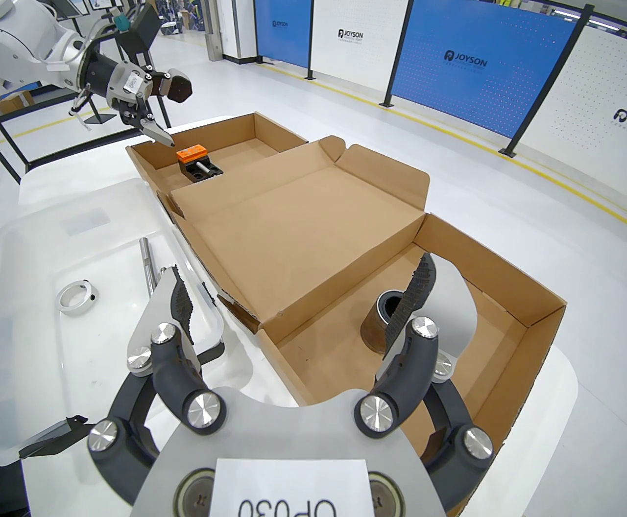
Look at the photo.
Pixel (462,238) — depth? 0.342 metres
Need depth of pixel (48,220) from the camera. 0.320 metres
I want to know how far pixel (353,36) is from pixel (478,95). 1.633 metres
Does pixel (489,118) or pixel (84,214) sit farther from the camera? Pixel (489,118)
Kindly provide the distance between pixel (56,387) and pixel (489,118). 3.216 metres
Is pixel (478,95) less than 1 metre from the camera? No
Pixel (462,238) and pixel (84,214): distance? 0.563 metres
